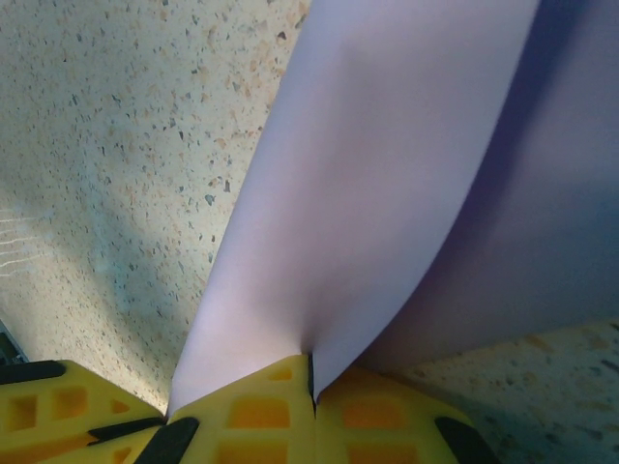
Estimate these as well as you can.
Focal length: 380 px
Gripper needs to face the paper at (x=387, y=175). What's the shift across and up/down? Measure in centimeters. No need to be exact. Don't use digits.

one centimetre right / five centimetres up

